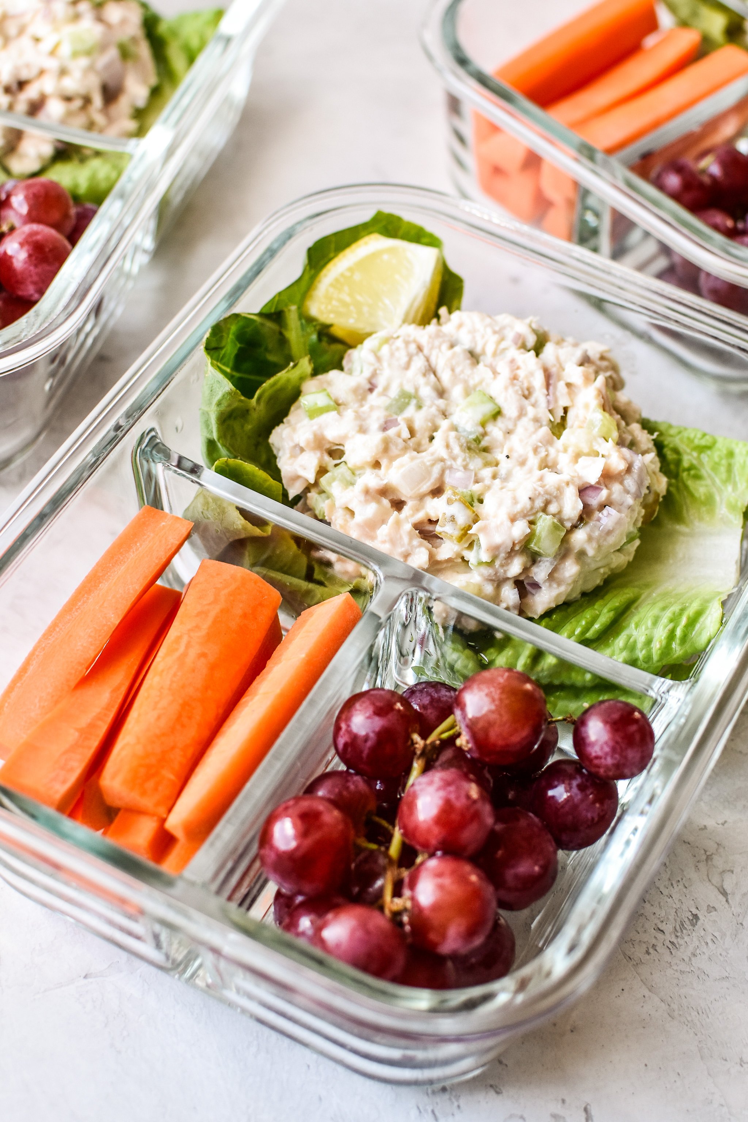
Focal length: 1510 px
(1) Estimate the red grape at <500, 715>'s real width, not how big it looks in the image. Tell me briefly.
Solution: Somewhere near 2.0 centimeters.
(2) Set the gripper width for the bunch of red grapes at <444, 824>: how wide is it? Tell me briefly.
Solution: roughly 8.4 centimeters
(3) What's the minimum gripper opening that fits around the lemon wedge? Tell me briefly.
Solution: I'd put it at 2.7 centimeters.
